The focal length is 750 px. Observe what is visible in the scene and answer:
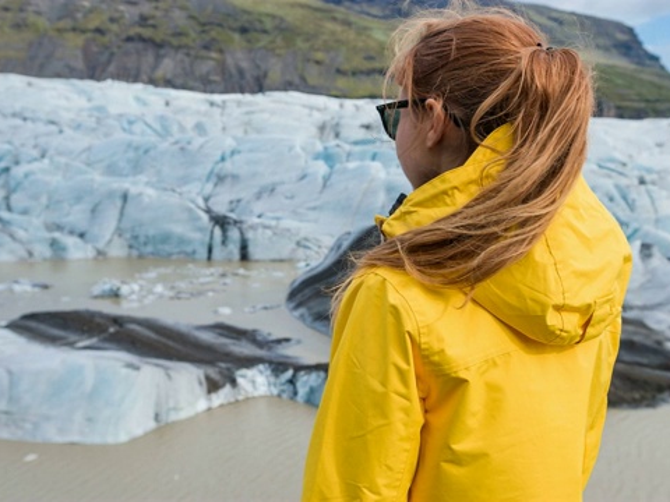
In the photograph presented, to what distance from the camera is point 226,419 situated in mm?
5677

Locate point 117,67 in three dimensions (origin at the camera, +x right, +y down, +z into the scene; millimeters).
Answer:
(-14143, -11987, 49715)

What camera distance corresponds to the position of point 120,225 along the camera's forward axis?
44.7ft

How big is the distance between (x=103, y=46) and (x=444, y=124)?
176ft

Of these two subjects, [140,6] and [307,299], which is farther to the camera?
[140,6]

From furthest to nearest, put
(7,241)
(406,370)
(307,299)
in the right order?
1. (7,241)
2. (307,299)
3. (406,370)

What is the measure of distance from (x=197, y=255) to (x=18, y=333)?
6246 millimetres

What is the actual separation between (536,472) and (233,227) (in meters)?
12.6

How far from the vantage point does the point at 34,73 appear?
154 feet

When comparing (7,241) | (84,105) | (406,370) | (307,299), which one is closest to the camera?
(406,370)

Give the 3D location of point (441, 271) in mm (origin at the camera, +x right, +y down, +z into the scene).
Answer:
(160, 30, 1112)

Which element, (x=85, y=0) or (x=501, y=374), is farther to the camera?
(x=85, y=0)

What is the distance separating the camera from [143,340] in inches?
274

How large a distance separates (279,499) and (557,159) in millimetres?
3873

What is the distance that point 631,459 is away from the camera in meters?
5.20

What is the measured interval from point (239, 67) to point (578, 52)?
5262cm

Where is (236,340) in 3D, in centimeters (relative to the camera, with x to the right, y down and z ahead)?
(-100, 91, 767)

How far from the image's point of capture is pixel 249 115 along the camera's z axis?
2115cm

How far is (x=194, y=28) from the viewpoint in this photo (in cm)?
5450

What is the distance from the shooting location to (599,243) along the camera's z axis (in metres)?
1.21

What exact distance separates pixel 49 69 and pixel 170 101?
29.0m

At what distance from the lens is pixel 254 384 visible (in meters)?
6.24
